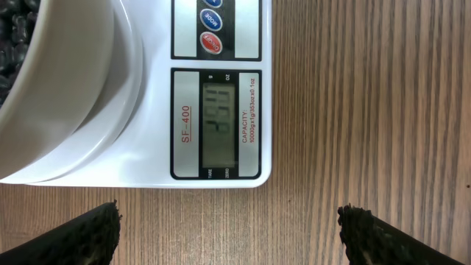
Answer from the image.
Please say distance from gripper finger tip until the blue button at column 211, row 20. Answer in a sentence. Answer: That's about 12 cm.
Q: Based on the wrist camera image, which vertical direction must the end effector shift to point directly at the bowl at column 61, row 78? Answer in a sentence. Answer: Shift up, then it points at the bowl at column 61, row 78.
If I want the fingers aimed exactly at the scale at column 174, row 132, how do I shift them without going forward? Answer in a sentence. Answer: Jog 4 cm left and 1 cm up.
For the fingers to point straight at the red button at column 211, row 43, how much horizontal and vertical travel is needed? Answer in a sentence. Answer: Jog 1 cm left and 6 cm up.
